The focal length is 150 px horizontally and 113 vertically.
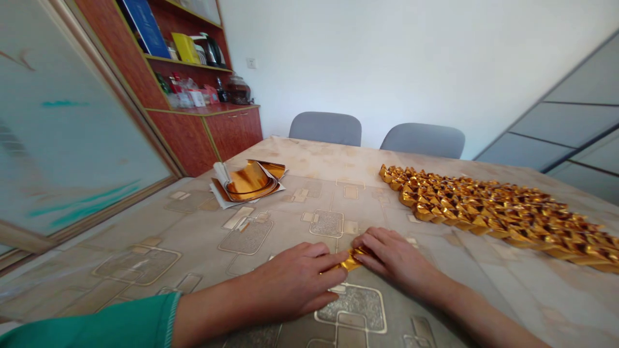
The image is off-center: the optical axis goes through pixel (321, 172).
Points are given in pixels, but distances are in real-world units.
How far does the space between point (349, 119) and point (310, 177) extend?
0.592 meters

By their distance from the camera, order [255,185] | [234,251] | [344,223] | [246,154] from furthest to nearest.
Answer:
[246,154] → [255,185] → [344,223] → [234,251]

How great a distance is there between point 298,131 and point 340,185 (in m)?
0.574

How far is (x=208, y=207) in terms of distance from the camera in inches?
12.86

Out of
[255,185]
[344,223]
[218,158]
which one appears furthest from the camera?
[218,158]

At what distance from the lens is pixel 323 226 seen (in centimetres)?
30.9

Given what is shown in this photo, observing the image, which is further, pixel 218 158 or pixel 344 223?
pixel 218 158

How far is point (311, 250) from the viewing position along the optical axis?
0.718ft

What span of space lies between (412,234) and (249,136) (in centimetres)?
174.5

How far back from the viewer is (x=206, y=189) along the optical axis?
378mm

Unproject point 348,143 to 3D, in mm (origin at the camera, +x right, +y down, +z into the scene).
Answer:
(159, -224, 891)

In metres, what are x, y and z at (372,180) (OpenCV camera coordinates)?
(0.165, 0.037, 0.492)

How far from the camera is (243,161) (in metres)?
0.523

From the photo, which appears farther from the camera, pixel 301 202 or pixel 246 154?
pixel 246 154

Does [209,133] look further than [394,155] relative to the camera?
Yes

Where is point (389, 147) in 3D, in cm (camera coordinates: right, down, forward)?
(36.8, -17.3, 82.2)

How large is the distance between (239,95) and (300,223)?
1.733 metres

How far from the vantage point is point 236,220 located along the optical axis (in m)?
0.302

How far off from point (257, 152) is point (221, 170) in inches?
10.33

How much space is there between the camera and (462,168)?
0.659 metres

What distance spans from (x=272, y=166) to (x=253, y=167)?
0.184ft

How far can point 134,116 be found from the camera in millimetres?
1017

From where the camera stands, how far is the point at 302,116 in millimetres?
836
